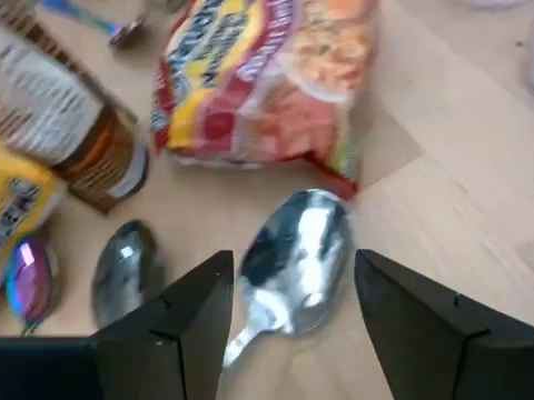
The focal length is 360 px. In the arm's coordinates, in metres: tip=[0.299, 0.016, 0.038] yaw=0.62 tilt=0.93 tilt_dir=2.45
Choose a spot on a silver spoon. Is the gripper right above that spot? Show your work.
Silver spoon: at (297, 261)
Where the gripper would land: (312, 288)
Gap right in the image ≈ -0.005 m
Gap up in the image ≈ 0.011 m
Image right, in the arm's axes = (cos(yaw), sin(yaw)) = (cos(0.62), sin(0.62)) = (0.814, 0.581)
Image up, in the arm's axes = (-sin(yaw), cos(yaw)) = (-0.581, 0.814)
Move = gap right · image right + gap up · image up = -0.005 · (0.814, 0.581) + 0.011 · (-0.581, 0.814) = (-0.010, 0.006) m
Target = tip + move = (0.299, 0.016) + (-0.010, 0.006) = (0.289, 0.022) m
Length of the move = √((-0.010)² + 0.006²) = 0.012 m
Lined up (within 0.02 m)? 0.012 < 0.02, so yes
